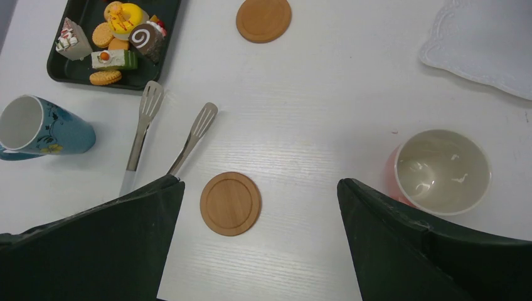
[request] Is it true that the blue cup at column 41, row 128 is anywhere but the right half of the image?
[reply] yes
[request] The blue cup at column 41, row 128 would end up on which side, right or left, if the picture were turned through 180°?
[reply] right
[request] From the camera's view, which side of the gripper is the pink cup at column 441, row 170 not on, left or right?
[reply] left
[request] Would the pink cup at column 441, row 170 sit on the left once the photo is rotated through 180 degrees?
[reply] yes
